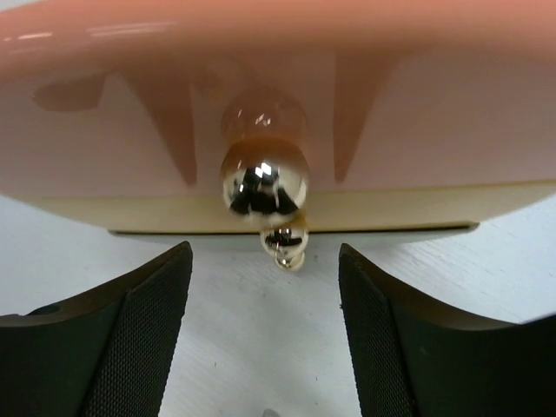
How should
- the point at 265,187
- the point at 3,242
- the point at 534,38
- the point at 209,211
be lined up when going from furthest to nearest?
the point at 3,242
the point at 209,211
the point at 265,187
the point at 534,38

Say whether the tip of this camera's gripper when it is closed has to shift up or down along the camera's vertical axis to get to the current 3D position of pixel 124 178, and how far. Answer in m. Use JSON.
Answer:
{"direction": "up", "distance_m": 0.027}

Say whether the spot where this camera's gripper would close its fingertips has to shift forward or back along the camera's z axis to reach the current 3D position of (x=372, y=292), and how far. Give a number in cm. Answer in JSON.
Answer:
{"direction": "back", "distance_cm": 5.5}

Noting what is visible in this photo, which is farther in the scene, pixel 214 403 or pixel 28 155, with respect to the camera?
pixel 214 403

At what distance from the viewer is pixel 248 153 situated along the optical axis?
0.251 feet

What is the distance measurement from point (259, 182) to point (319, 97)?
22mm

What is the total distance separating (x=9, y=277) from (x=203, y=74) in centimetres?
34.7

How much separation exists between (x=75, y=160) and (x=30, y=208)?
0.289m

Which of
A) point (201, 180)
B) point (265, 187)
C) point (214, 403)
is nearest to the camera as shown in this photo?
point (265, 187)

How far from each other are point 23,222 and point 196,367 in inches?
8.32

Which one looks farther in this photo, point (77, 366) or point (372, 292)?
point (372, 292)

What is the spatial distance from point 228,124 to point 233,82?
0.54 inches

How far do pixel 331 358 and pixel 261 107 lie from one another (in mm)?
247

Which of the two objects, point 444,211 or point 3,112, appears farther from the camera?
point 444,211

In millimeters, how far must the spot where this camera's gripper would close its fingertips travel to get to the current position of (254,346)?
156

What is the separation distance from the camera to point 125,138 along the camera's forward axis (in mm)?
81

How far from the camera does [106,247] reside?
0.994 ft

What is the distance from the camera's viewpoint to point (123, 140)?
0.267 ft

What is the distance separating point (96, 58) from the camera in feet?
0.187

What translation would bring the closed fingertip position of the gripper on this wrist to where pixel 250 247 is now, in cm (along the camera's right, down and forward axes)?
(-1.7, 1.2, 14.2)

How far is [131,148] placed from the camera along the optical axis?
0.085 m

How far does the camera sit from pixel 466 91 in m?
0.064

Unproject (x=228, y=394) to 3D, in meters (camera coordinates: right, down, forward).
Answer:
(-0.040, 0.145, 0.270)

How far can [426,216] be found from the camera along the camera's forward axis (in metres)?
0.151

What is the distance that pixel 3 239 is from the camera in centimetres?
31.3

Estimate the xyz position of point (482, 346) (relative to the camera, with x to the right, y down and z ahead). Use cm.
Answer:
(2.8, 1.8, 4.6)

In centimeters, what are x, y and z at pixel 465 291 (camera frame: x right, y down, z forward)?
(15.0, 6.3, 27.2)
